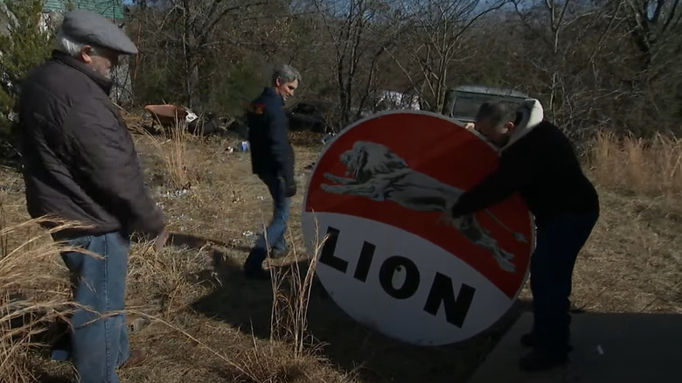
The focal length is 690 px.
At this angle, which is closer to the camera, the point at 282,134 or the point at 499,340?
the point at 499,340

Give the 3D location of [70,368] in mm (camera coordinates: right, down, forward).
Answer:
(-1399, 915, 3557)

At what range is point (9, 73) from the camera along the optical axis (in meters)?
9.09

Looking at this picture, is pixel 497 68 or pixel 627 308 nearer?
pixel 627 308

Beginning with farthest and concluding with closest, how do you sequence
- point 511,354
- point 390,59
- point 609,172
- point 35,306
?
point 390,59, point 609,172, point 511,354, point 35,306

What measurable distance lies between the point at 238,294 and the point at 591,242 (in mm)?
3328

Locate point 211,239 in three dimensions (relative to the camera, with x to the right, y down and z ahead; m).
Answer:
(-1.15, 0.42, 6.11)

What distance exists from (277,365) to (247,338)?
0.68 meters

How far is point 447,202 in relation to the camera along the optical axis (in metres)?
3.65

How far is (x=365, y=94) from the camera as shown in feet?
42.9

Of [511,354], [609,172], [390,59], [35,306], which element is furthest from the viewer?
[390,59]

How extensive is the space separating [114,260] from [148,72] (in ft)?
44.4

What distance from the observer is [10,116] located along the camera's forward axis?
9227 millimetres

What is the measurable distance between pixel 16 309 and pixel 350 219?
5.84 feet

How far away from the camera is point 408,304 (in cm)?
380

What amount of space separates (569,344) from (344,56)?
9.79m

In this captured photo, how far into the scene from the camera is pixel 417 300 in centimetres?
378

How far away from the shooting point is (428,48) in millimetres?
10750

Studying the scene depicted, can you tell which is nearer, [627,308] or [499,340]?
[499,340]

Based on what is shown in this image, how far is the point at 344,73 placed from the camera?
13.1 metres

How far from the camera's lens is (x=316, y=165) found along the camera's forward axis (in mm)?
4074

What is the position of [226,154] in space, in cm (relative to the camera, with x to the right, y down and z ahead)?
(-189, -61, 1130)

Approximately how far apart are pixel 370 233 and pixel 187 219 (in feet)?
11.1
